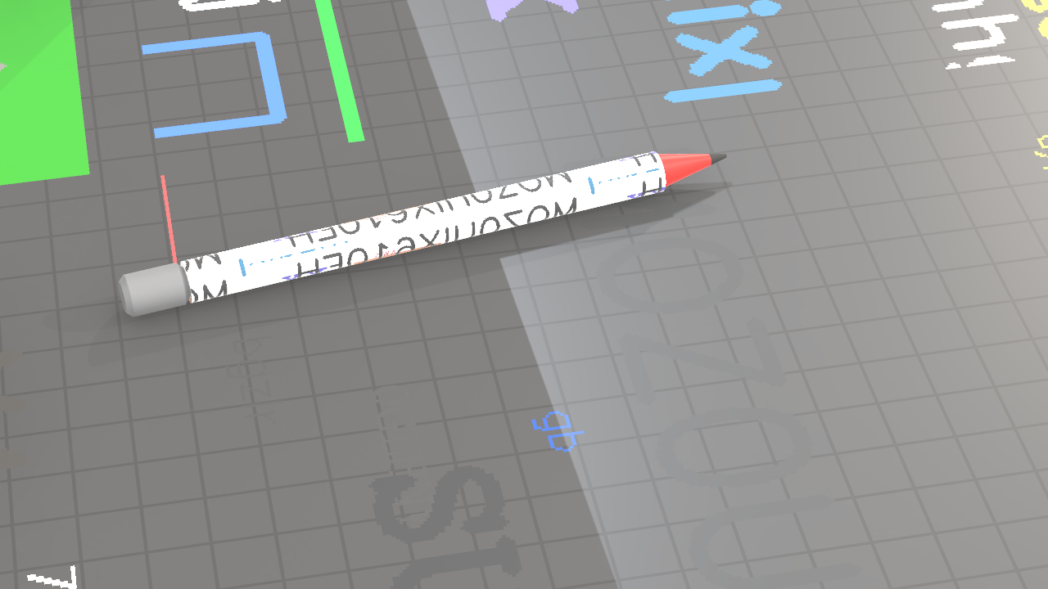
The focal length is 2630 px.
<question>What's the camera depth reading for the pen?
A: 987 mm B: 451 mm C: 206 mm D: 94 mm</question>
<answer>B</answer>
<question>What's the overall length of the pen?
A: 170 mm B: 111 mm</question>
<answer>B</answer>
